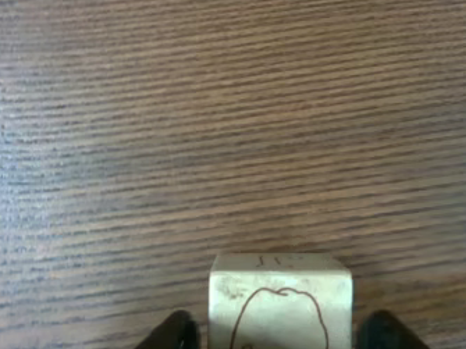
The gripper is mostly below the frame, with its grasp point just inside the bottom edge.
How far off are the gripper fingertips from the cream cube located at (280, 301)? Approximately 0.008 meters.
